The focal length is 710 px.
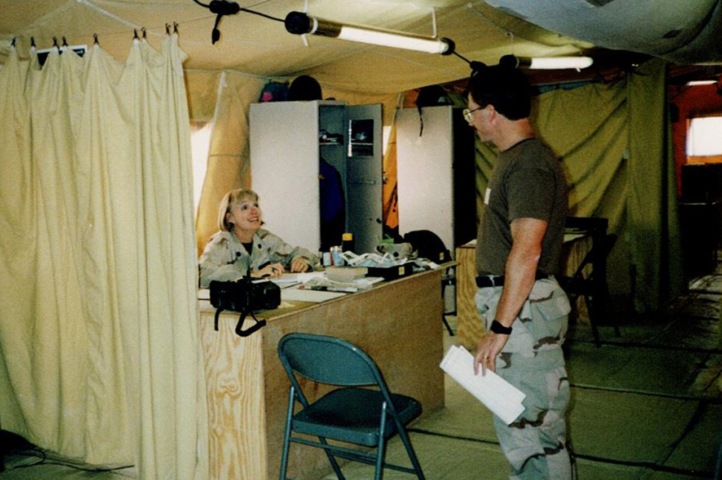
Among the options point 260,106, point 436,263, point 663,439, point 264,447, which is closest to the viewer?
point 264,447

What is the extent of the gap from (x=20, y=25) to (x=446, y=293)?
4.89 meters

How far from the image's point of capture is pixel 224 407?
10.5 feet

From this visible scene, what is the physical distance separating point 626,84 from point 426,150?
2189 mm

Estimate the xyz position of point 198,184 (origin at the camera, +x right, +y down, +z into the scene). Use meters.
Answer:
(-1.36, -0.46, 5.93)

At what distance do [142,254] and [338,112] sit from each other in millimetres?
4019

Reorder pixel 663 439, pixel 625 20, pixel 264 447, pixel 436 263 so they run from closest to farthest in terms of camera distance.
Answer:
1. pixel 625 20
2. pixel 264 447
3. pixel 663 439
4. pixel 436 263

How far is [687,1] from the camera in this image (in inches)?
91.7

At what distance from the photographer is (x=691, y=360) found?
5.38 metres

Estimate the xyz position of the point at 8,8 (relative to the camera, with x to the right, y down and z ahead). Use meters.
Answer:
(-1.64, -1.08, 3.31)

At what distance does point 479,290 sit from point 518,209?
423 millimetres

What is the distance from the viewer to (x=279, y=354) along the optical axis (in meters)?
2.88

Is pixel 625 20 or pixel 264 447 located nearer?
pixel 625 20

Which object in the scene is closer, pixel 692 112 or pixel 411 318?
pixel 411 318

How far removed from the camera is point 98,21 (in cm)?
374

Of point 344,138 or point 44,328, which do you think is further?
point 344,138

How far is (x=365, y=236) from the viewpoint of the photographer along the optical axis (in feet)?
23.1

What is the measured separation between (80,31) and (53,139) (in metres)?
0.72

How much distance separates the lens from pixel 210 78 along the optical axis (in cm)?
573

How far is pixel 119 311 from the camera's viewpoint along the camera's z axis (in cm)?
334

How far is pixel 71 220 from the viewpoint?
353 cm

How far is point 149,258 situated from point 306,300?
746 mm

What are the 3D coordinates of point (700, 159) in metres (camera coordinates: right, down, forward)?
(5.44, -1.30, 11.40)
